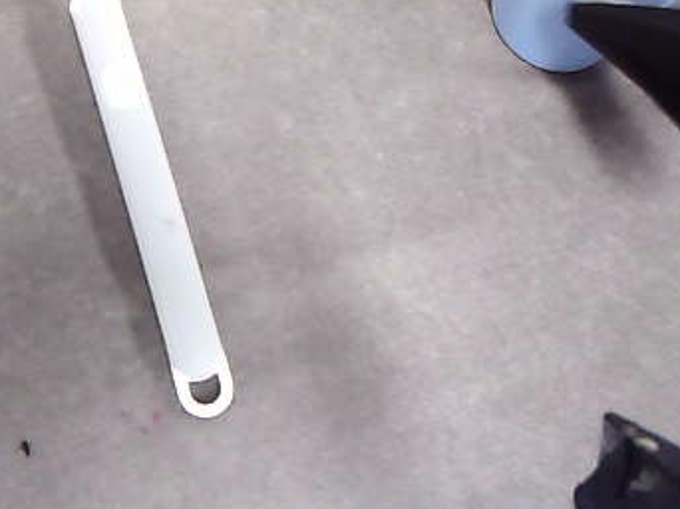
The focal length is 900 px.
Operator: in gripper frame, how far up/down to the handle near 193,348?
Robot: down: 2.4 in
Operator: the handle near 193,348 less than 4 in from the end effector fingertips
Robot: no
